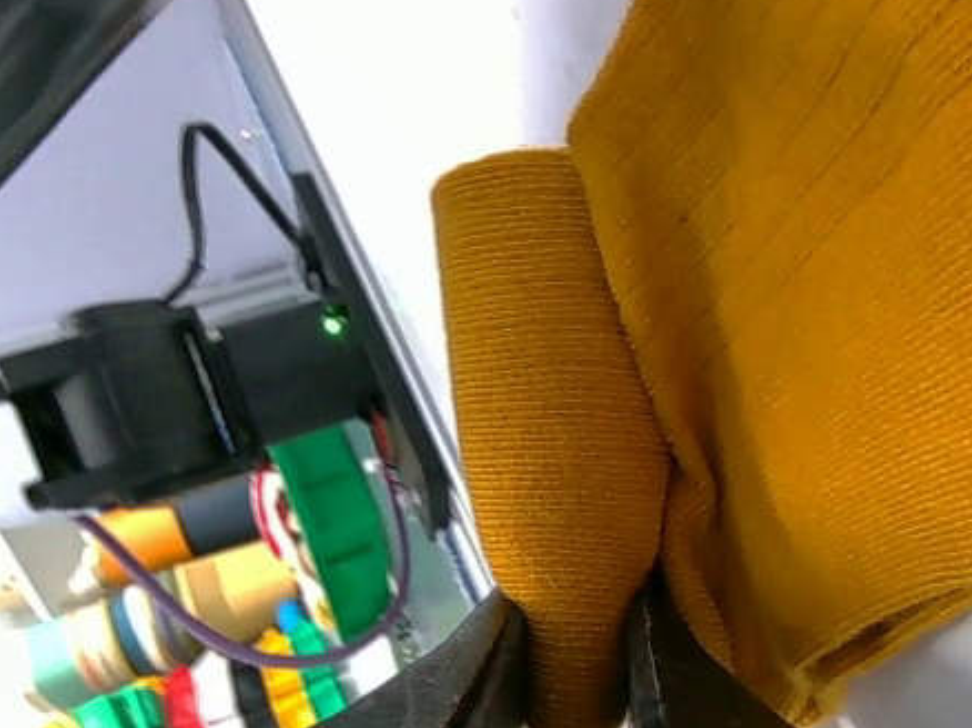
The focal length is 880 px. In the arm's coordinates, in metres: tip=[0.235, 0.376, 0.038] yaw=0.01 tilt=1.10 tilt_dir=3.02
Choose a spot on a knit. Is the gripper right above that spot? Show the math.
Knit: at (893, 309)
Spot straight below the gripper: (642, 563)
Error right in the image ~ 0.036 m
Error up in the image ~ 0.070 m
Image right, in the arm's axes = (cos(yaw), sin(yaw)) = (cos(0.01), sin(0.01)) = (1.000, 0.010)
Image up, in the arm's axes = (-sin(yaw), cos(yaw)) = (-0.010, 1.000)
Move = error right * image right + error up * image up = 0.036 * (1.000, 0.010) + 0.070 * (-0.010, 1.000) = (0.035, 0.070) m
Goal = tip + move = (0.235, 0.376) + (0.035, 0.070) = (0.270, 0.446) m
Distance to move = sqrt(0.035**2 + 0.070**2) = 0.078 m
Lined up (within 0.02 m)? 0.078 >= 0.02, so no
